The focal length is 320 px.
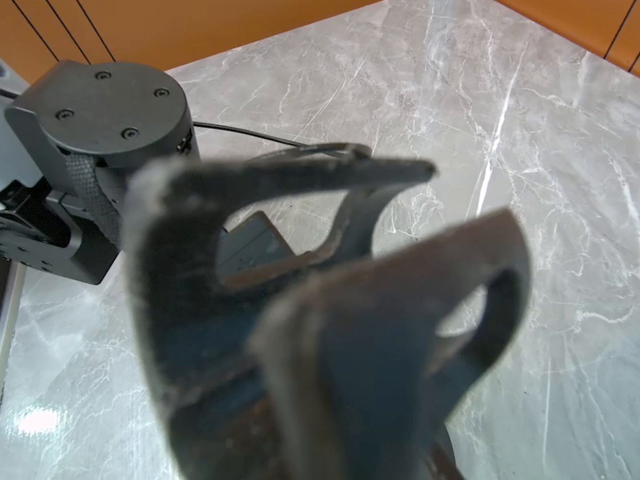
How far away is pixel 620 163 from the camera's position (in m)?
0.299

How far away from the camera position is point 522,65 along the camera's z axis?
0.411 m

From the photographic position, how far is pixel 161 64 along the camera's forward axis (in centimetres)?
56.7

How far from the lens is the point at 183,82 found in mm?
503

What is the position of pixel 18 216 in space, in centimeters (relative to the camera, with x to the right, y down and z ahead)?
(-15.6, -1.1, 17.4)

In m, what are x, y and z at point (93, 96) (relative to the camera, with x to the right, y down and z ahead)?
(-0.098, -0.058, 0.146)

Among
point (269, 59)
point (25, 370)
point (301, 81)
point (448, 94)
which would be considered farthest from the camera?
point (269, 59)

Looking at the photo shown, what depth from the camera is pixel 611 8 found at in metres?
0.401

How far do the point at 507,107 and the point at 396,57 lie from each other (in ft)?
0.572

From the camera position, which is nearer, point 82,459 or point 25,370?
point 82,459

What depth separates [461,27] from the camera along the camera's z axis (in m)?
0.485

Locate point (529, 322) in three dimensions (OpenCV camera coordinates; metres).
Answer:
(0.157, 0.058, 0.229)

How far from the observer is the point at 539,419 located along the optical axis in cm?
19.5

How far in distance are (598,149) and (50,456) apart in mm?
532

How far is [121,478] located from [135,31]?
1.874 feet

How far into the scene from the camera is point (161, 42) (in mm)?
546

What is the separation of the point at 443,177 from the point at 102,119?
28.4 cm

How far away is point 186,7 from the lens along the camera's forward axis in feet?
1.729

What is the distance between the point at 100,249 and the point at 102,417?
0.122 meters

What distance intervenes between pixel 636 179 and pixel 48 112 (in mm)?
433

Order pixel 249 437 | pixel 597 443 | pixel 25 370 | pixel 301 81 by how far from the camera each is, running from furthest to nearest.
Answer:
pixel 301 81
pixel 25 370
pixel 597 443
pixel 249 437

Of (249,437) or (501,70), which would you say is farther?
(501,70)

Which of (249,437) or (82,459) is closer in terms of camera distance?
(249,437)
